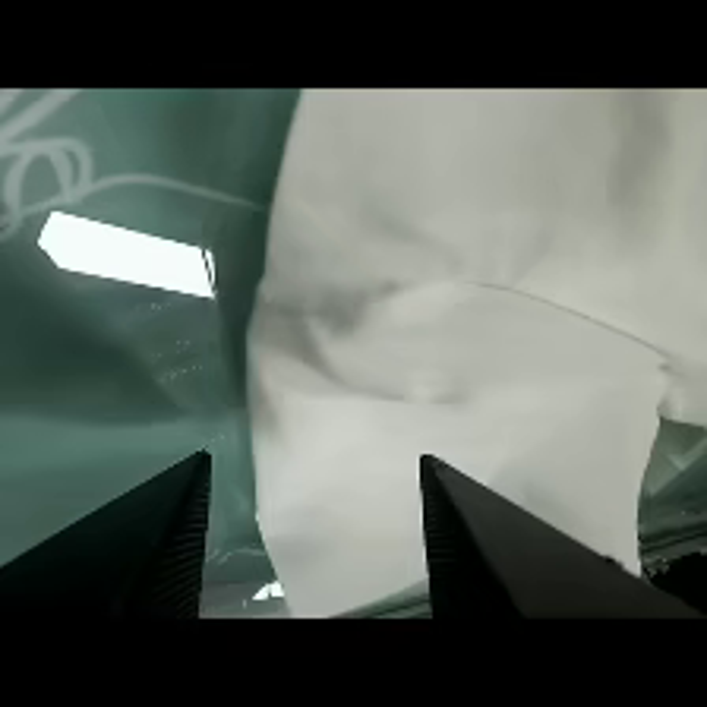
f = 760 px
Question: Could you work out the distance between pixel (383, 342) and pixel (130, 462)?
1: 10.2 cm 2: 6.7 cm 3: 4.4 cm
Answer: 2

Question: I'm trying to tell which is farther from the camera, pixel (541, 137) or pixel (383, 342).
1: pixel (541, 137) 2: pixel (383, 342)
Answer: 2

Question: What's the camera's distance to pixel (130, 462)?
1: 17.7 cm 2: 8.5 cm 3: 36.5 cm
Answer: 1

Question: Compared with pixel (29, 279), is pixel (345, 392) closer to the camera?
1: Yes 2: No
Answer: 2

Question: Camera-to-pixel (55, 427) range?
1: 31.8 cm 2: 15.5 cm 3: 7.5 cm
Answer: 2

